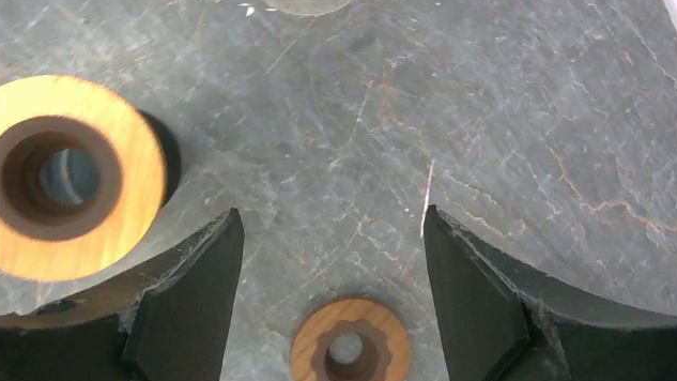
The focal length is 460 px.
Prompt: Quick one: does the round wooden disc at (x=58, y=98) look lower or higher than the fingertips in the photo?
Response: higher

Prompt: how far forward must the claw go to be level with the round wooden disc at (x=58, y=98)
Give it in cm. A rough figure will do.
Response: approximately 8 cm

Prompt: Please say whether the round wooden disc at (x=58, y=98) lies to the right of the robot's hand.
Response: no

